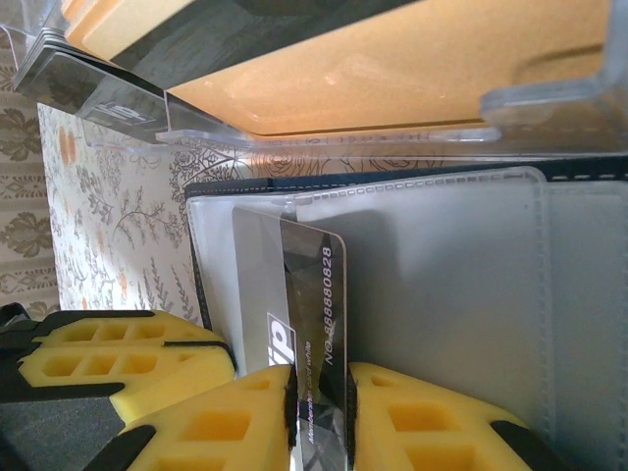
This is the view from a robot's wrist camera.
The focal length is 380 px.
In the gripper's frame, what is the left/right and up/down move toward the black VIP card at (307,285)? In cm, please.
0.3 cm to the left, 2.4 cm up
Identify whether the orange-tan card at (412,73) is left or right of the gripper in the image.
right
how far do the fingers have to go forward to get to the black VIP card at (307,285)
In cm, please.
0.6 cm
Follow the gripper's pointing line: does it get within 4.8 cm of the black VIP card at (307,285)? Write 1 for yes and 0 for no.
1
